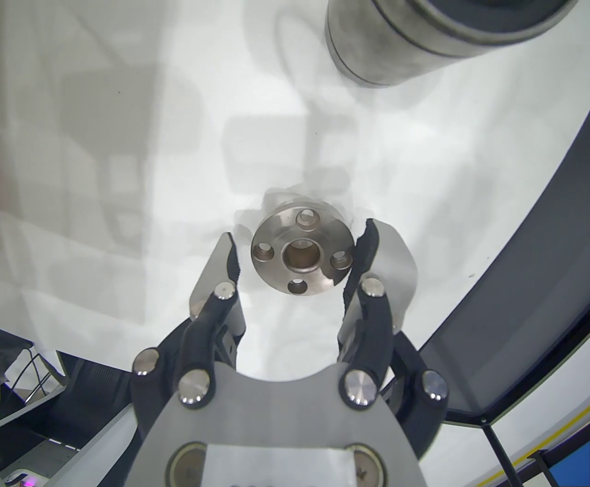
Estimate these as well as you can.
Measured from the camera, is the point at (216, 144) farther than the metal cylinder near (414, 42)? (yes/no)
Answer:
yes
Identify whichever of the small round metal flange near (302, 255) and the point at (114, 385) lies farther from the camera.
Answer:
The more distant is the point at (114, 385).
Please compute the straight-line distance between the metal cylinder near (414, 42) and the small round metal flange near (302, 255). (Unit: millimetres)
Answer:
Around 93 mm.
